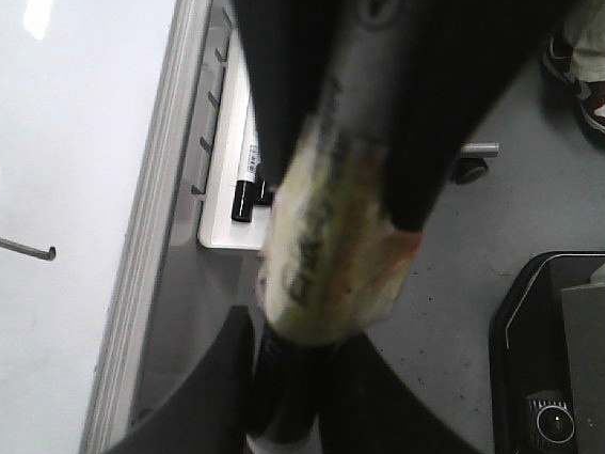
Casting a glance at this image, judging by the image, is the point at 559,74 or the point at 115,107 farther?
the point at 559,74

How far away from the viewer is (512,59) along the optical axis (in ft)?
0.17

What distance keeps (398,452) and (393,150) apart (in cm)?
3.8

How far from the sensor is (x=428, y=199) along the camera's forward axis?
0.07m

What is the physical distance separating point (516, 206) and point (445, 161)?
1.04m

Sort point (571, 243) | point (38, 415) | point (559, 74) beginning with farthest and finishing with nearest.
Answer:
point (559, 74), point (571, 243), point (38, 415)

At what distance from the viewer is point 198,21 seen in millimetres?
276

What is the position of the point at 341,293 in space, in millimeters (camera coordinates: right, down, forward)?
(6, 11, 87)

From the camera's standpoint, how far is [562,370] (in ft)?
2.58

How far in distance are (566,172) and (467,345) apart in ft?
1.26

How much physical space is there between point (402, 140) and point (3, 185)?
19.8 cm

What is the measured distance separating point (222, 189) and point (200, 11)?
0.505ft

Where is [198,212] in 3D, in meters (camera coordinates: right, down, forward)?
(-0.078, -0.011, 0.392)

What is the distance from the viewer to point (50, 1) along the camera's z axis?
0.23 m

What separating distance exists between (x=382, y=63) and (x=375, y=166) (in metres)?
0.01

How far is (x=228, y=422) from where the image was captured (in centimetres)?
7.2

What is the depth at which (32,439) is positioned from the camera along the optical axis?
0.684 feet

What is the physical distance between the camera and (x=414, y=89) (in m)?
0.06

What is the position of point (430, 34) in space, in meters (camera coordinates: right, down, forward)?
(0.015, -0.023, 0.061)

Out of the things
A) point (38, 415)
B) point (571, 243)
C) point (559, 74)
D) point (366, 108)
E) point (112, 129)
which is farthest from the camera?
point (559, 74)

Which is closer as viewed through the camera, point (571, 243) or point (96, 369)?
point (96, 369)

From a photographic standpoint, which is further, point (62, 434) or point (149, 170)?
point (149, 170)

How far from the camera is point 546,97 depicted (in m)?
1.08
